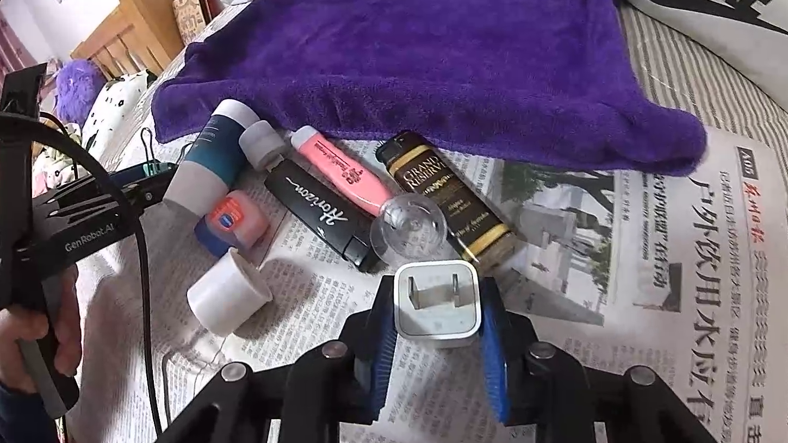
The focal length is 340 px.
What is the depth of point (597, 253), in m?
0.131
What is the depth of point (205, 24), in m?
0.575
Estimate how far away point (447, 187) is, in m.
0.147
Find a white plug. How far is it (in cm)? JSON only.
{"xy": [436, 297], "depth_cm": 10.0}
